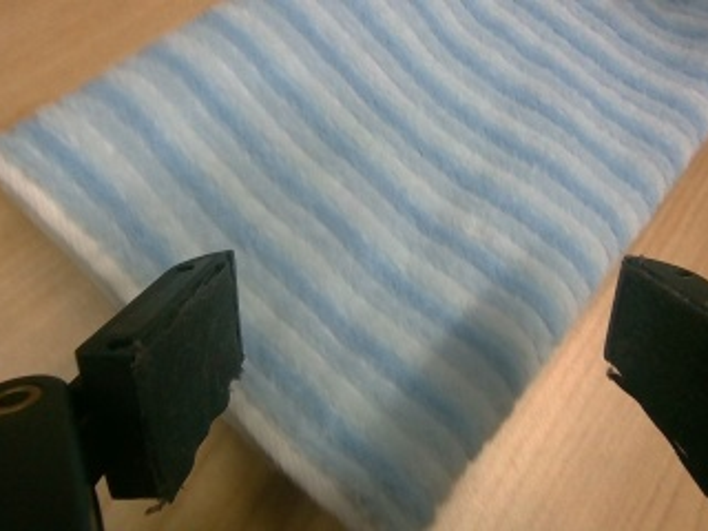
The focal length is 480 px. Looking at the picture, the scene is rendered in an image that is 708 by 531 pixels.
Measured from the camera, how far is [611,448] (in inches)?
5.33

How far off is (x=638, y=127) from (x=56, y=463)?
0.178 metres

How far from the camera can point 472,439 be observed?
4.50 inches

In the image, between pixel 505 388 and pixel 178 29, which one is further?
pixel 178 29

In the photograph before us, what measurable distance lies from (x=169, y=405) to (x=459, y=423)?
0.071 m

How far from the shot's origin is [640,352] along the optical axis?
0.083 metres

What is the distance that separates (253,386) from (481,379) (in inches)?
2.22

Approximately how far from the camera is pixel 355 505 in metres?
0.105

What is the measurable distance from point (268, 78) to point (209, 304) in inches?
3.58

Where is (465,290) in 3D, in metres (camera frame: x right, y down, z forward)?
(0.030, 0.007, 0.129)

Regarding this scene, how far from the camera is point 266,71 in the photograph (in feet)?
0.487

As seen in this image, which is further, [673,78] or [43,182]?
[673,78]

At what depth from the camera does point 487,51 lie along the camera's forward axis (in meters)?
0.166

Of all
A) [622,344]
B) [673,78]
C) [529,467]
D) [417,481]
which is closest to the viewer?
[622,344]

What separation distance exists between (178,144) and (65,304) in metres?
0.052

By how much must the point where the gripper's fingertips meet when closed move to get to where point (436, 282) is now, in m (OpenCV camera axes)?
(0.007, -0.003, 0.017)

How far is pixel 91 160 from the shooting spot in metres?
0.130

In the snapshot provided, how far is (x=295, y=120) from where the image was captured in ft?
0.476

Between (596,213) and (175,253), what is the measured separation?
119 millimetres

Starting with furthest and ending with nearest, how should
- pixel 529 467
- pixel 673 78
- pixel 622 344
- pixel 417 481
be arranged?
1. pixel 673 78
2. pixel 529 467
3. pixel 417 481
4. pixel 622 344

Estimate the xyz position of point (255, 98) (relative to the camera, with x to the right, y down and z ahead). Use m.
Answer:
(-0.029, -0.050, 0.145)

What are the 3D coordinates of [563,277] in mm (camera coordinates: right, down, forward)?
(58, 3, 130)

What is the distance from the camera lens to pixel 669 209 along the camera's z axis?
16.8 centimetres

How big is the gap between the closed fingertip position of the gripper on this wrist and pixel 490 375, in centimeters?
2.8

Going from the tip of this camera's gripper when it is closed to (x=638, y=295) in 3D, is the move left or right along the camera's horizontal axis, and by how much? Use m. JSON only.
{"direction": "right", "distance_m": 0.035}

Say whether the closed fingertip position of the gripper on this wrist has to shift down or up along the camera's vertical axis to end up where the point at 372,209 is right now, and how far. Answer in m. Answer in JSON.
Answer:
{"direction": "up", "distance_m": 0.024}
